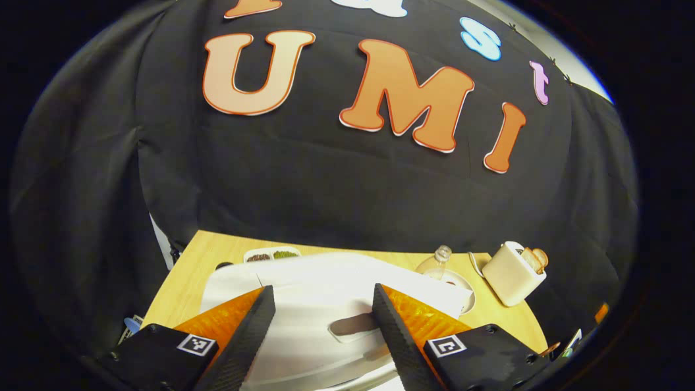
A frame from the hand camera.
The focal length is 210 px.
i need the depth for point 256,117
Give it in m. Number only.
0.44
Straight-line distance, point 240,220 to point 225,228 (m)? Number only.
0.08
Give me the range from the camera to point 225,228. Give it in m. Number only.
0.59
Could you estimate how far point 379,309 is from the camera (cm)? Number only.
13
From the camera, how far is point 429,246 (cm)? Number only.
69
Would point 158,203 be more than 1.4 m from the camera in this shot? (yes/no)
no
